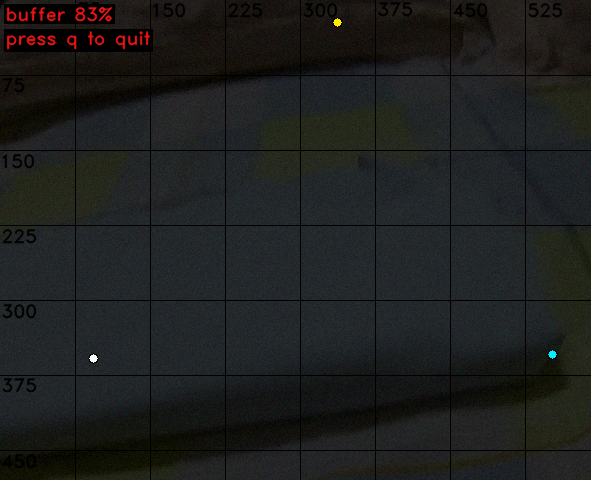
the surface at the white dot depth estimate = 334 mm.
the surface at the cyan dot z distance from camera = 288 mm.
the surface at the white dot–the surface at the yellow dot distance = 612 mm.
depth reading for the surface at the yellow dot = 815 mm.
